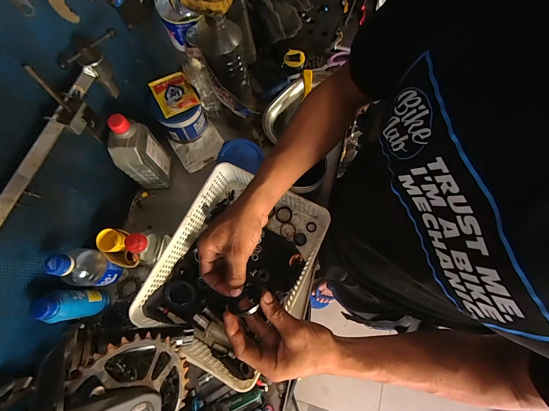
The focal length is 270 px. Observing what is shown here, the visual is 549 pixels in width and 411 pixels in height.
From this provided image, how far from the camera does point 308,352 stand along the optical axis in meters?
0.32

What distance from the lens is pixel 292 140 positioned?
1.282 ft

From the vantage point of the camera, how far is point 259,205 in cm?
35.7

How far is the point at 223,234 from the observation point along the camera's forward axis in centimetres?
34.9

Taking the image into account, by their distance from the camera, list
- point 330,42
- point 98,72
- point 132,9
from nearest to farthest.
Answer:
1. point 98,72
2. point 132,9
3. point 330,42

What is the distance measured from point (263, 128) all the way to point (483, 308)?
0.52 meters

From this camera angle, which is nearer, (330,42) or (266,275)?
(266,275)

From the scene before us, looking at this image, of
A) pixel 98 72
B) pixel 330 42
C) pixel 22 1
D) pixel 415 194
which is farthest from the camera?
pixel 330 42

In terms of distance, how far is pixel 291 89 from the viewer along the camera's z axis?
65.9 centimetres

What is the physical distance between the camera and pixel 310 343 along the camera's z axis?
32.4 cm

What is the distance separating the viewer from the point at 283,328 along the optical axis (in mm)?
330

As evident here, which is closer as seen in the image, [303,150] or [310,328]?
[310,328]

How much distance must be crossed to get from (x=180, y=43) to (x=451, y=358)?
631 millimetres

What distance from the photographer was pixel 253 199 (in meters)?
0.36

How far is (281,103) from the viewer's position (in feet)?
2.15

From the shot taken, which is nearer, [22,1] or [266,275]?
[22,1]

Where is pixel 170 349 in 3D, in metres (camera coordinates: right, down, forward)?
(-0.117, 0.163, 0.309)

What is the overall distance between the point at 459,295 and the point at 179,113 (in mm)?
557

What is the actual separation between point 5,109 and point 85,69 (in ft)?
0.39

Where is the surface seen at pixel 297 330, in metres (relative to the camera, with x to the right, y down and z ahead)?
(0.027, 0.150, 0.327)

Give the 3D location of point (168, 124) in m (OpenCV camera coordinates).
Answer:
(-0.220, -0.169, 0.568)

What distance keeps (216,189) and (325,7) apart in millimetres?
524

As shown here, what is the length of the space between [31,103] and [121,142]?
12.9cm
